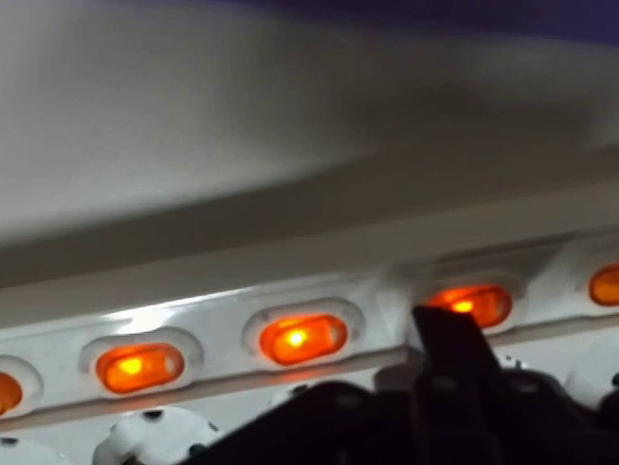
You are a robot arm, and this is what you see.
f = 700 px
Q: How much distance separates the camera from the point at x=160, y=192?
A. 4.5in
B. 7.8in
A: B
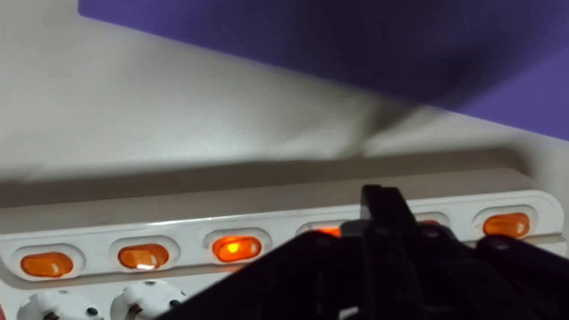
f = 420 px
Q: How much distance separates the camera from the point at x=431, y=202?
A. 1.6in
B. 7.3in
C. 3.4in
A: B
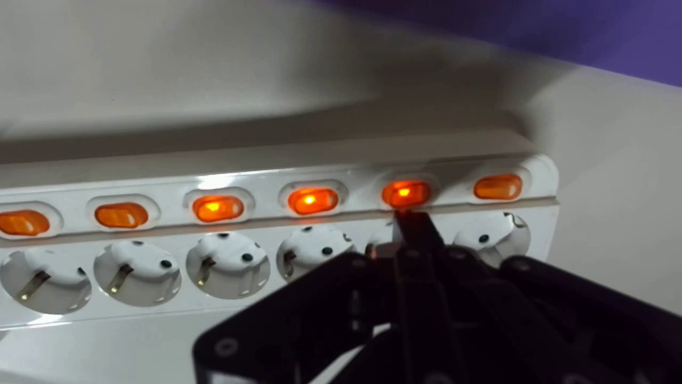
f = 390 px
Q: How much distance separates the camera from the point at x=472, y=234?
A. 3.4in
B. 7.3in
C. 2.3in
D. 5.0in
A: B
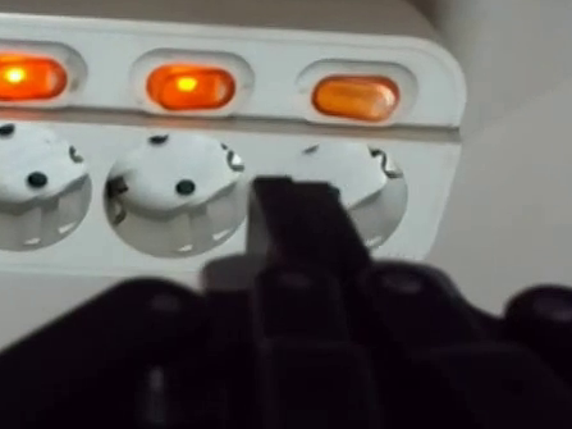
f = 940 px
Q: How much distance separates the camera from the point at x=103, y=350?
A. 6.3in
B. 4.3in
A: B
